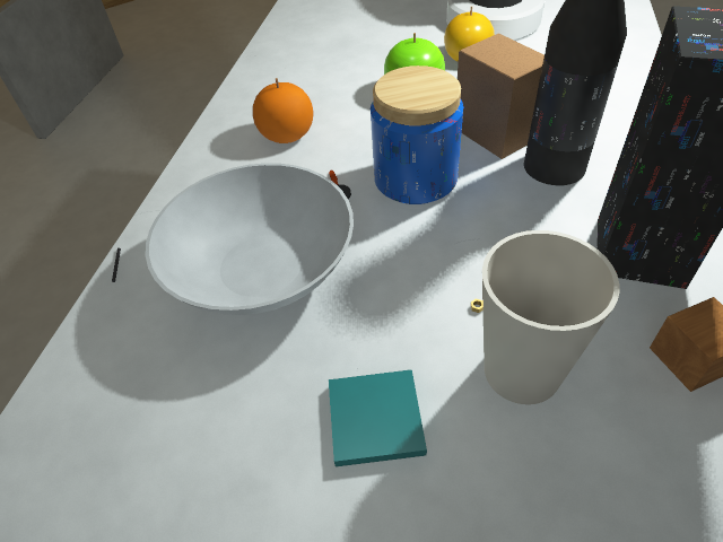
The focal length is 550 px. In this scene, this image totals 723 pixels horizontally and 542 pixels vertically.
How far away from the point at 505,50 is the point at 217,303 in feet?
1.184

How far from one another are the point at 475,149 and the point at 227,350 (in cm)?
32.9

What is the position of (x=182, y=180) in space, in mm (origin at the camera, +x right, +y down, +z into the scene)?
(-187, -95, 578)

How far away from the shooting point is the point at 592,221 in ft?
1.635

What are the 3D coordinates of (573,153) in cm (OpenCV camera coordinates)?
(19.4, -10.8, 50.5)

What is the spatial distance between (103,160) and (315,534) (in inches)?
73.96

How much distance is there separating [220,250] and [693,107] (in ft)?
1.230

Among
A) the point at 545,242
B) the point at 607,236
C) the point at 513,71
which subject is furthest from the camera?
the point at 513,71

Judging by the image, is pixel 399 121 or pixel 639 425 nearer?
pixel 639 425

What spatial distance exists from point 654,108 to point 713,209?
8.6cm

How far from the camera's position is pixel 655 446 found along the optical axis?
36.0 cm

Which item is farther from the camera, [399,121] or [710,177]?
[399,121]

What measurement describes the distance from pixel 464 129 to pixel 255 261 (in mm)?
270

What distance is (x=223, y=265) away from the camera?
19.16 inches

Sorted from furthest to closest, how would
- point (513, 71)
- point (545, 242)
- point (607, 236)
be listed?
point (513, 71) > point (607, 236) > point (545, 242)

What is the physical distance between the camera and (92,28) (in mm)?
2203

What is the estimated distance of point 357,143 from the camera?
1.968ft

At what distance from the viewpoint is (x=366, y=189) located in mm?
549

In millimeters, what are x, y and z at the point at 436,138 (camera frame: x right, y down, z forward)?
(64, -113, 469)

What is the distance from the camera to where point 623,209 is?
1.320 ft

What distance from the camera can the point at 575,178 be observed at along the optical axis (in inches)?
20.90

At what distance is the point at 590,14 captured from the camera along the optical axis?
1.379ft
